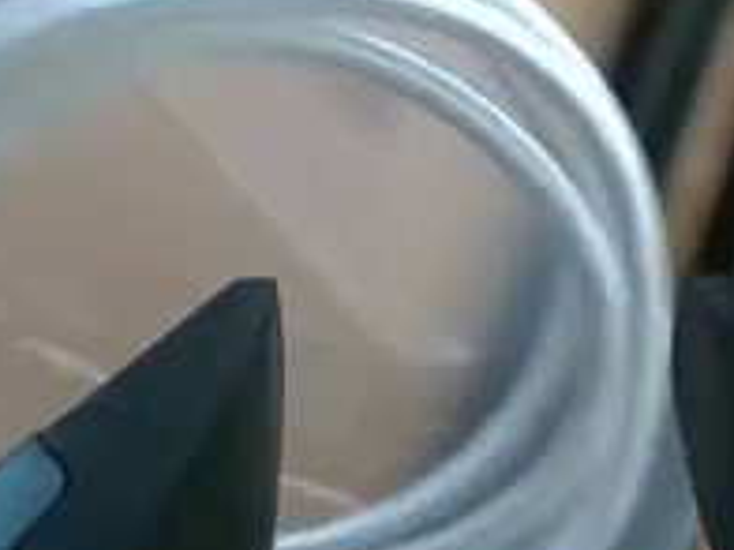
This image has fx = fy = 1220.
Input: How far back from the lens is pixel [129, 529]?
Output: 6.6 cm from the camera.
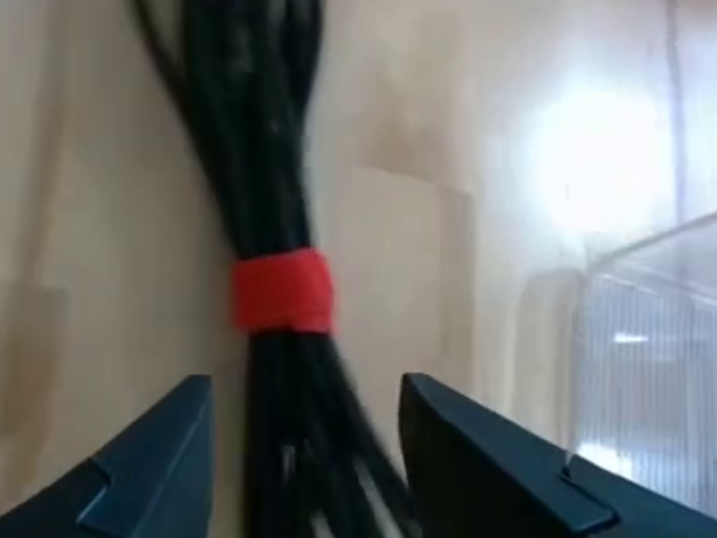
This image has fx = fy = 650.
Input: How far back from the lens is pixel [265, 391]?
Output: 13.1 cm from the camera.
